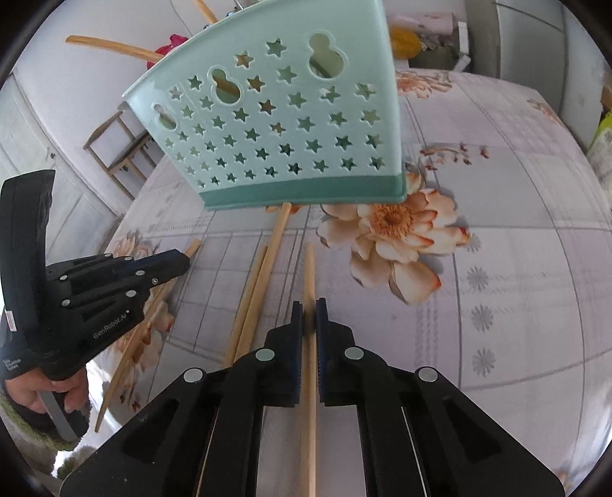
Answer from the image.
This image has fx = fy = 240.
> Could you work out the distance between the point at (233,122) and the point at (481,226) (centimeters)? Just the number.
17.2
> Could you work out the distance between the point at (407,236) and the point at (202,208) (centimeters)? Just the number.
19.2
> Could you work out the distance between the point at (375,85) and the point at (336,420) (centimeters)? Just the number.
16.4
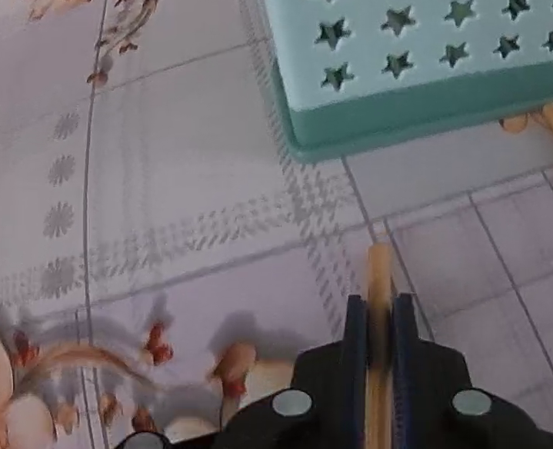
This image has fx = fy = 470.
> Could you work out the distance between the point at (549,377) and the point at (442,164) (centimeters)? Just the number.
7.6
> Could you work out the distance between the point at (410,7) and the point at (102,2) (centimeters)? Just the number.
19.8
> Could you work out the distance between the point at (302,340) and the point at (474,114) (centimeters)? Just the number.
9.5
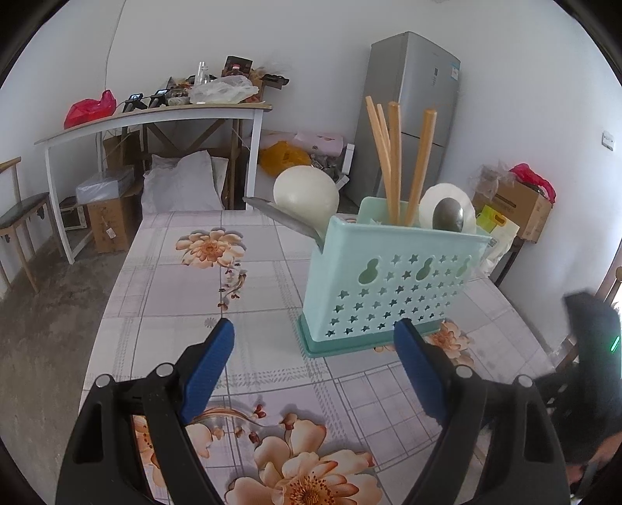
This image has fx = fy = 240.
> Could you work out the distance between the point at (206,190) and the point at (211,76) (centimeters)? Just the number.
102.4
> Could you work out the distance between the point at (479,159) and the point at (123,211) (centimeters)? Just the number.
231.5
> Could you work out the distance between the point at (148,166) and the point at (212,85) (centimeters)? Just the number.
125.3
